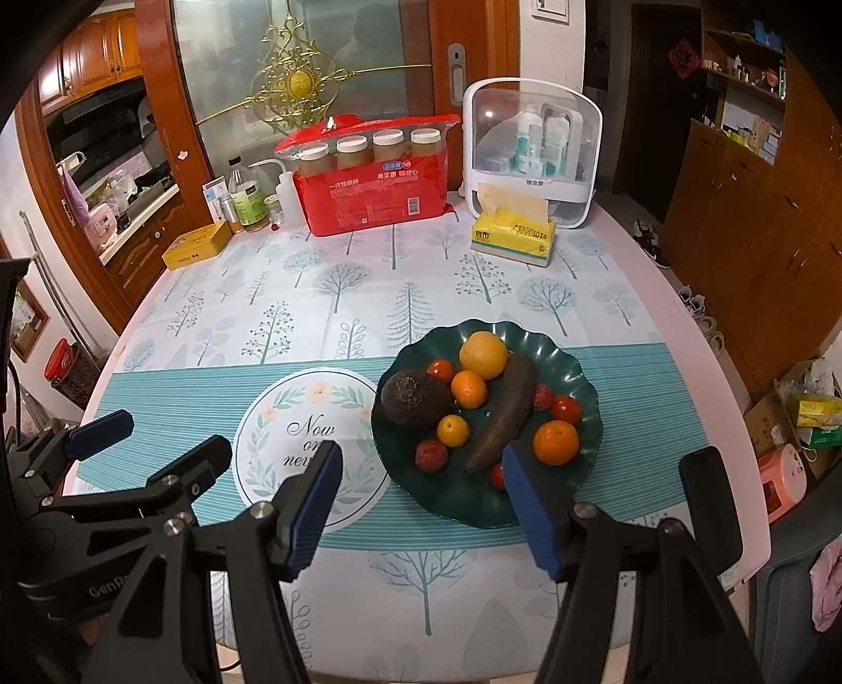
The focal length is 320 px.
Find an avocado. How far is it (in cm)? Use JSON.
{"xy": [416, 400], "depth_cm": 29.7}
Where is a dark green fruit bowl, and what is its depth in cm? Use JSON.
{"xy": [457, 495], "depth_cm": 28.1}
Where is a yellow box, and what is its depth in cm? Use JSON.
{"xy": [203, 243], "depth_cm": 58.7}
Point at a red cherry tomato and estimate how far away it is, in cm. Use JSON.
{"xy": [565, 409], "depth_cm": 30.0}
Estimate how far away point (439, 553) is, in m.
0.256
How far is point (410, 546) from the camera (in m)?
0.262
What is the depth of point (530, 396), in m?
0.301
